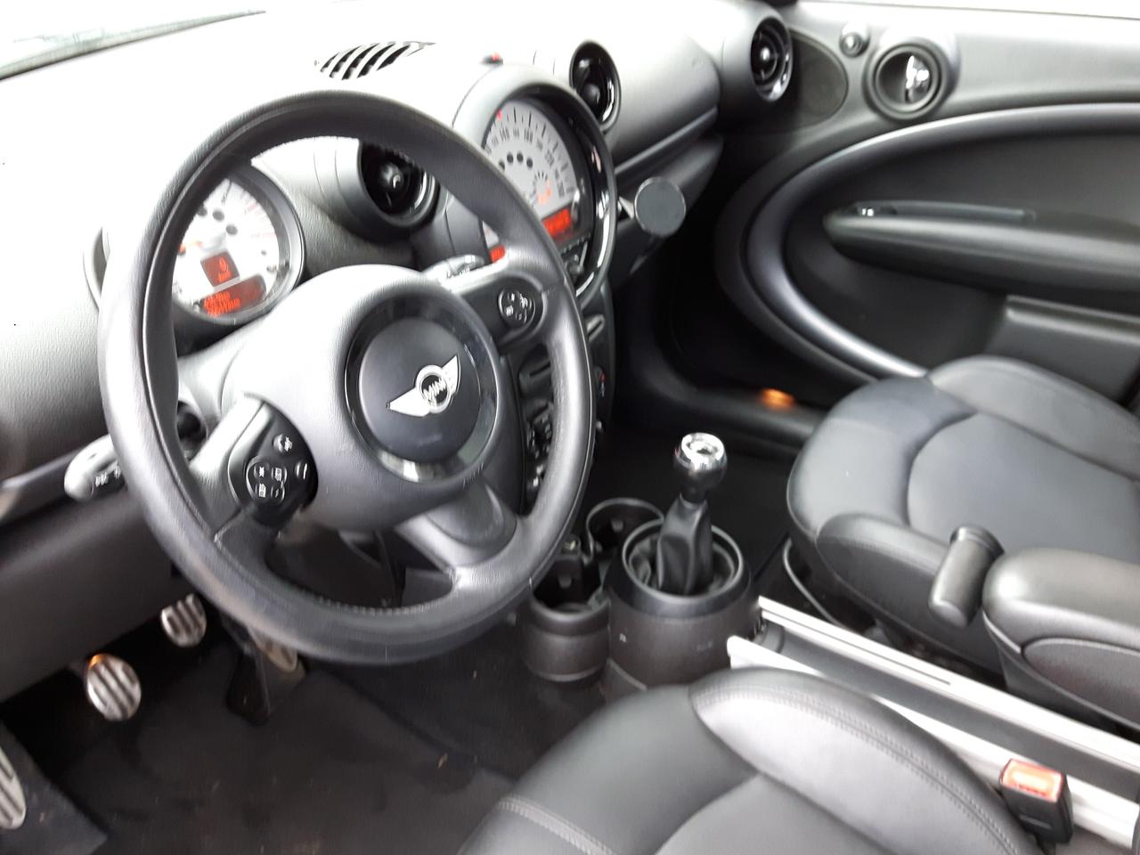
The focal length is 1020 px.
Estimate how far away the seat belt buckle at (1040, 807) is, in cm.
87.9
